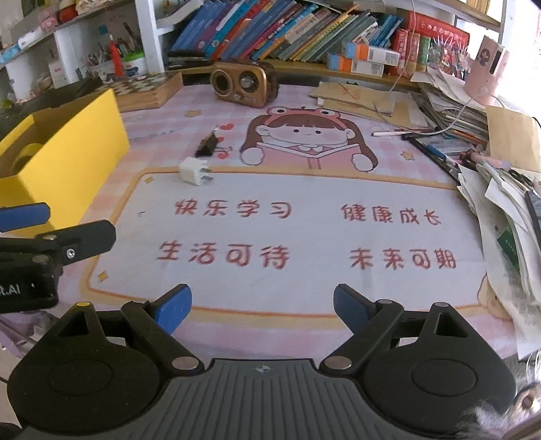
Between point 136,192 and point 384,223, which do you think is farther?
point 136,192

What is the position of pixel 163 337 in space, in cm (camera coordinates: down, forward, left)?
(3.3, 6.5, 3.0)

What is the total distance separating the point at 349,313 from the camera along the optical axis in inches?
4.23

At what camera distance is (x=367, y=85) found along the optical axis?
57.1 centimetres

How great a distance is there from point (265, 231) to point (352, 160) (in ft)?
0.606

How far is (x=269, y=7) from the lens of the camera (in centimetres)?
50.0

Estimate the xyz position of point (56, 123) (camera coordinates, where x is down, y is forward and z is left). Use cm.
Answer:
(-18.5, 34.0, 39.8)

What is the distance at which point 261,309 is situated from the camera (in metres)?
0.217

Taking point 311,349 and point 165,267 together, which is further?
point 165,267

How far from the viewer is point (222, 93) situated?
486mm

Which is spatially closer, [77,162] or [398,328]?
[398,328]

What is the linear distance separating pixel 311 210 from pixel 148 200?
20.3 centimetres

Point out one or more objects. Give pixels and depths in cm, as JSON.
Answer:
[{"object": "clip", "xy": [208, 144], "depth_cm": 36.3}, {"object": "adapter", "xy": [194, 172], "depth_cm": 31.0}]

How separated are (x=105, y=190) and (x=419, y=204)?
0.439 metres

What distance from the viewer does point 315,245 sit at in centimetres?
26.2

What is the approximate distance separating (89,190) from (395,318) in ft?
1.236

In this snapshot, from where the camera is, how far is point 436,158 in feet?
1.215

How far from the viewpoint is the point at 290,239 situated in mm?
267
